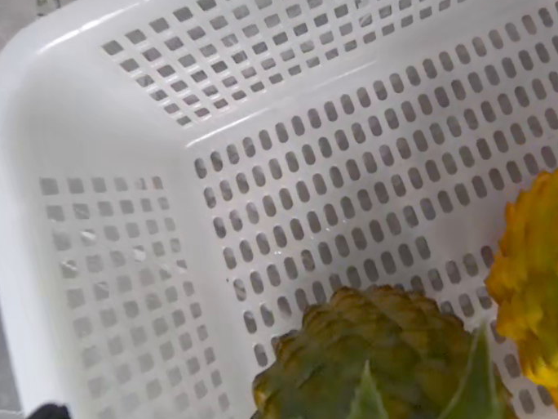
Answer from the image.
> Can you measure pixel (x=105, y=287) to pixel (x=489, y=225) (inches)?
7.2in
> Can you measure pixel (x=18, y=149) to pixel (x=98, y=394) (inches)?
3.5in
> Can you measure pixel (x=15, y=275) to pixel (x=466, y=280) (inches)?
7.8in
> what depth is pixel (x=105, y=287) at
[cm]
23.4cm
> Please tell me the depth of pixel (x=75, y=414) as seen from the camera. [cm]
20.1cm
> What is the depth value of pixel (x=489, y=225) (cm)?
27.5cm
